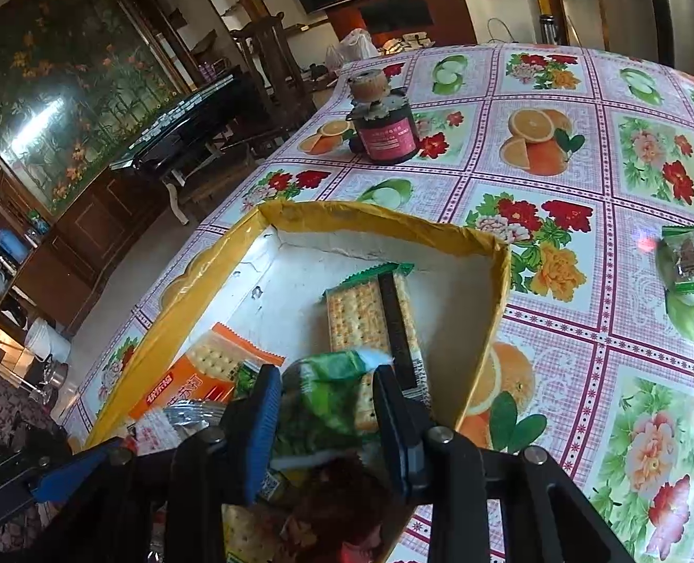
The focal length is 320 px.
> Depth of the spot at pixel column 288, row 191 from the viewer, in metres? A rough figure will do. Reply in plain English.
Maybe 0.32 meters.
> Find the real distance, not the image one, between the spot at pixel column 241, row 160 and the spot at pixel column 99, row 62. [metres] A rough figure will do. Reply in plain English.
2.20 meters or so.
> How far back from the lens is the spot at pixel column 99, row 62, in metres? A rough figure will do. Reply in plain English.
Looks like 1.68 meters.
